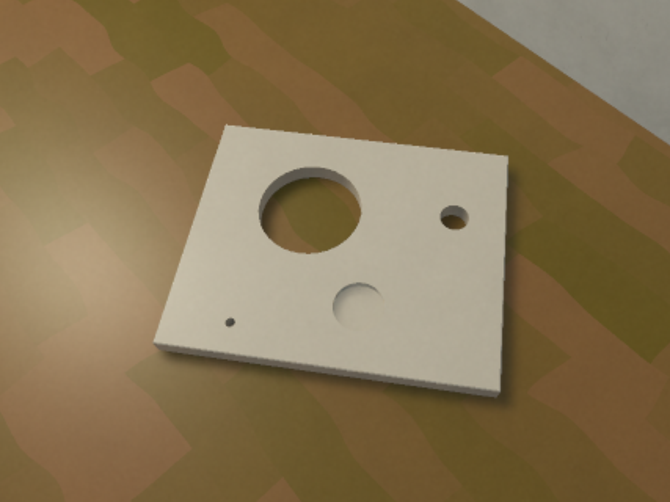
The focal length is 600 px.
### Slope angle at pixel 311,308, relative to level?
0°

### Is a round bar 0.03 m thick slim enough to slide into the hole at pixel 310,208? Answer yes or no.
Yes

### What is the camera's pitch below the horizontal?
61°

